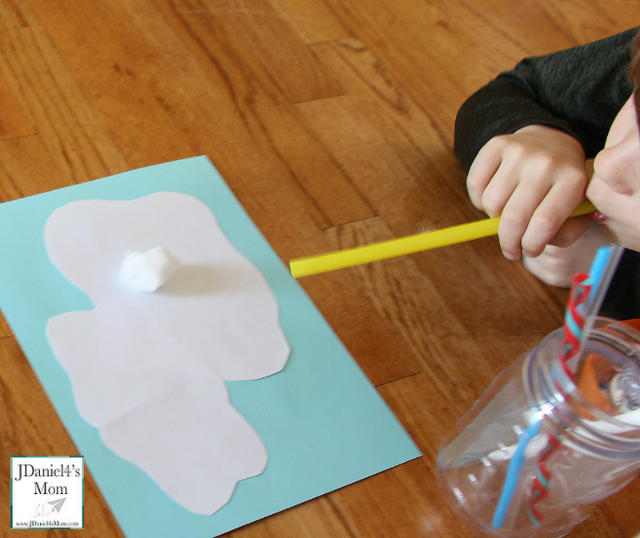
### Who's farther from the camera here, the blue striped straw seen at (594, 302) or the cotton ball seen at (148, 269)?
cotton ball

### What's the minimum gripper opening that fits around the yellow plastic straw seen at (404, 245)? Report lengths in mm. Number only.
9

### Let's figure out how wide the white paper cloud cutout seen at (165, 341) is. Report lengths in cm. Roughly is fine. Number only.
13

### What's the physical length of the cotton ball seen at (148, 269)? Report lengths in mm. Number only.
38

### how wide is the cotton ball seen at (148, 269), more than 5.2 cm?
no

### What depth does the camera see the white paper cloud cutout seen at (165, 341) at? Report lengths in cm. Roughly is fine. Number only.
60

